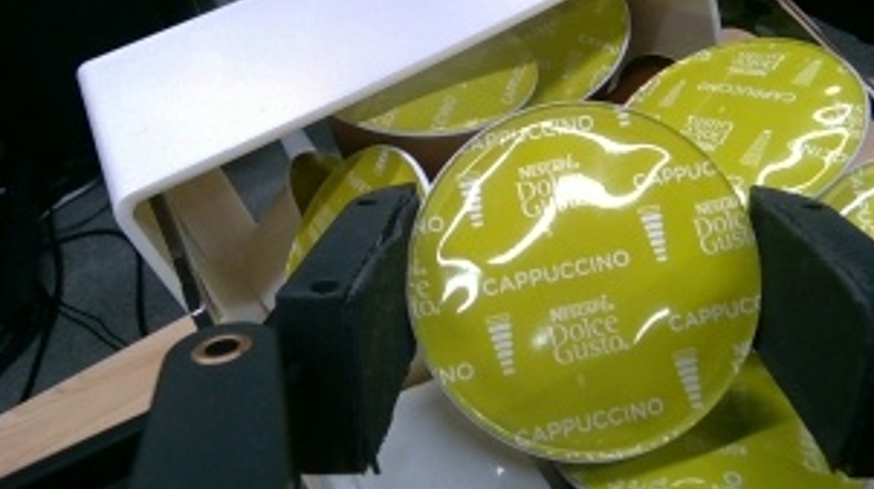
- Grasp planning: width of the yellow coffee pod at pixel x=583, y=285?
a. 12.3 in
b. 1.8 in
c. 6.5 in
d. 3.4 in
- b.
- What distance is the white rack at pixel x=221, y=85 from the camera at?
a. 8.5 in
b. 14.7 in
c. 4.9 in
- c.
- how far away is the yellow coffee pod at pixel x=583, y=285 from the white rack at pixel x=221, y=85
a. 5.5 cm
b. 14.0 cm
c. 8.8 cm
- c.
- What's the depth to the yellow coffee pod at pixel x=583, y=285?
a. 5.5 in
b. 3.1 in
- b.
